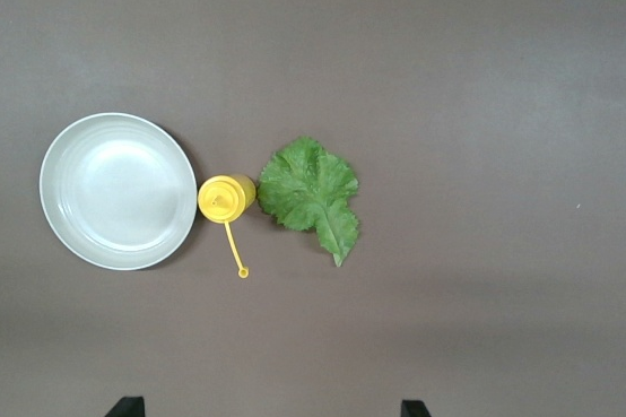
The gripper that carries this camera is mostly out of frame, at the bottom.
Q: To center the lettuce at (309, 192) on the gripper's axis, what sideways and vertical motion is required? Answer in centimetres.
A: Move 1.9 cm right and 8.7 cm up.
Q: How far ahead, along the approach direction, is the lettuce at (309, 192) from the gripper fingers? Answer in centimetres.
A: Estimated 41.6 cm.
